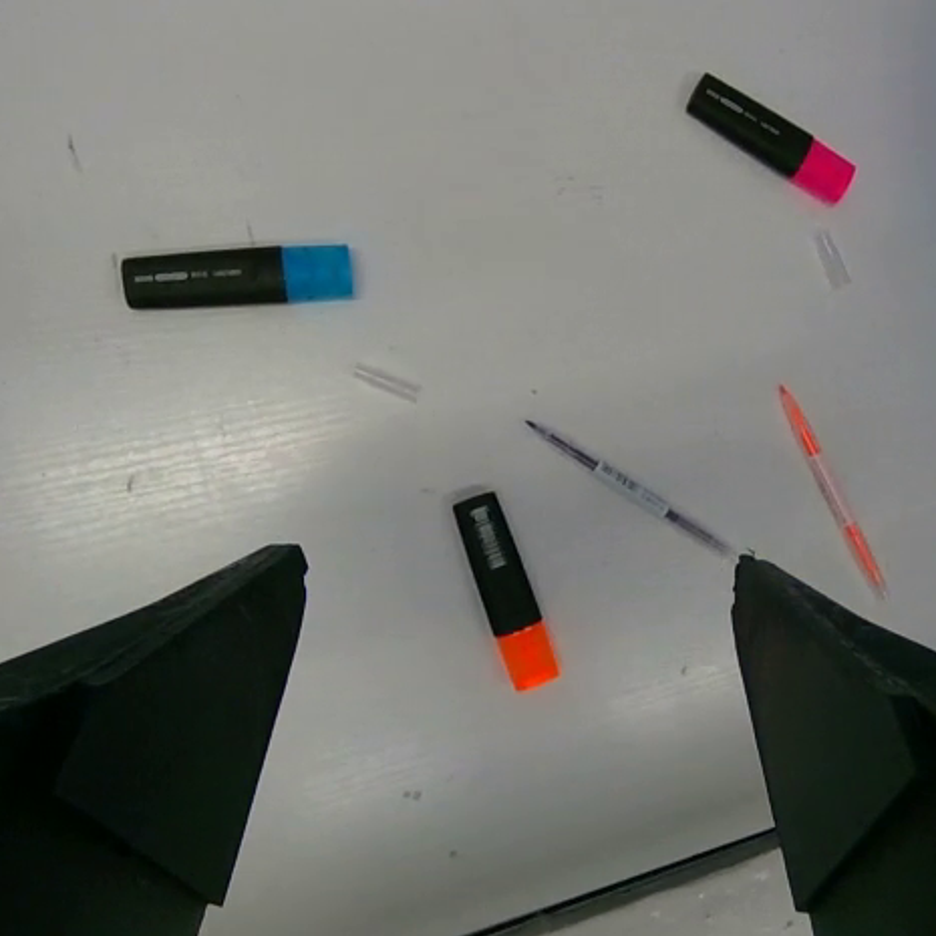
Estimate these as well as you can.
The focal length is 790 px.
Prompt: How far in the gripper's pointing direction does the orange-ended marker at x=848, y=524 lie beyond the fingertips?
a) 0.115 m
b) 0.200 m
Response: b)

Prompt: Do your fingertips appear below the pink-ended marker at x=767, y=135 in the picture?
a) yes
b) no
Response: a)

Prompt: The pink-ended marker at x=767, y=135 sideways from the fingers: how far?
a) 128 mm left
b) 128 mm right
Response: b)

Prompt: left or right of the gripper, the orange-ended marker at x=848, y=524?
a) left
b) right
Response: b)

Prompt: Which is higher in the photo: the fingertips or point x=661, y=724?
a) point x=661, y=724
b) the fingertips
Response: b)

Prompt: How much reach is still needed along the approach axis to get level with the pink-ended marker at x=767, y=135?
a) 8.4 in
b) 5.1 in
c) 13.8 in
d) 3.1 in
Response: c)

